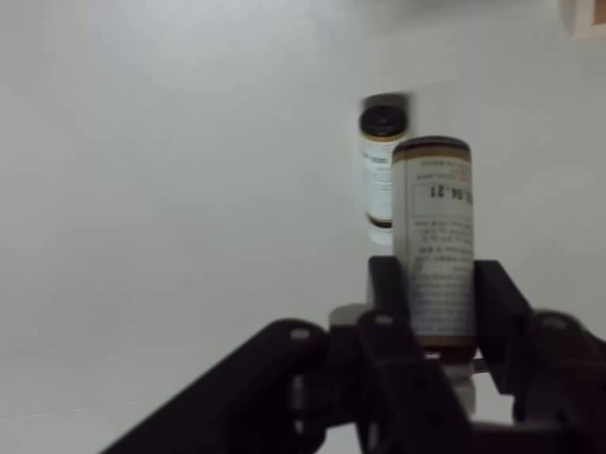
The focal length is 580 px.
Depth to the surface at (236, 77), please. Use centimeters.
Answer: 28.5 cm or so.
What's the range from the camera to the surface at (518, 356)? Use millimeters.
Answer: The depth is 129 mm.
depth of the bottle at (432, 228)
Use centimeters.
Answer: 16.1 cm from the camera.
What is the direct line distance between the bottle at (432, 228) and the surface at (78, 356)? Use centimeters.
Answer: The distance is about 38.4 cm.
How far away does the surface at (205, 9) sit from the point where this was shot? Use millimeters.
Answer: The depth is 263 mm.
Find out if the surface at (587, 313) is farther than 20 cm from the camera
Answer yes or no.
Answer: Yes.
